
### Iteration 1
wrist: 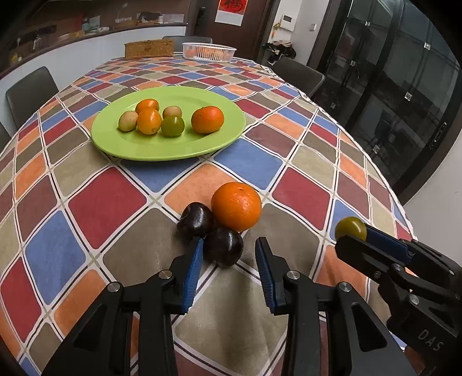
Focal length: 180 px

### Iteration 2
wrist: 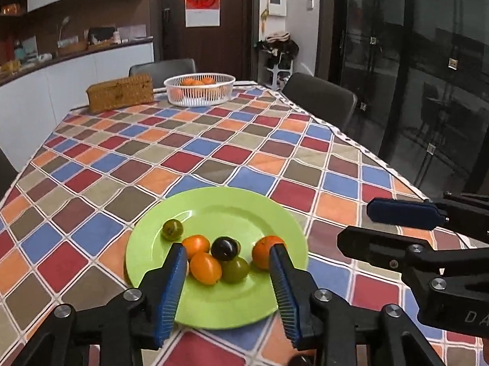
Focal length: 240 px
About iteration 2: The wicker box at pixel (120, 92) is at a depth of 786 mm.
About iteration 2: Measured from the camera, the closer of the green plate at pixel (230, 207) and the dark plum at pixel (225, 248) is the dark plum.
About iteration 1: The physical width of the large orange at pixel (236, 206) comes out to 39 mm.
